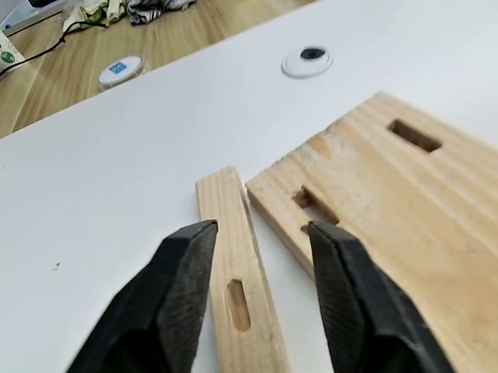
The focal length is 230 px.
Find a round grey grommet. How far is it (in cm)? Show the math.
Location: (310, 61)
Endpoints: (284, 72), (330, 53)
Size in pixels = sqrt((330 - 284)^2 + (72 - 53)^2) = 50 px
True size: about 5.7 cm
Distance from the camera = focal length * true size / size in pixels = 230 * 5.7 / 50 = 26.2 cm
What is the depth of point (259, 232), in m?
0.179
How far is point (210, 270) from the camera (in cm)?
9.1
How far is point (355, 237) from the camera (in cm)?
7.5
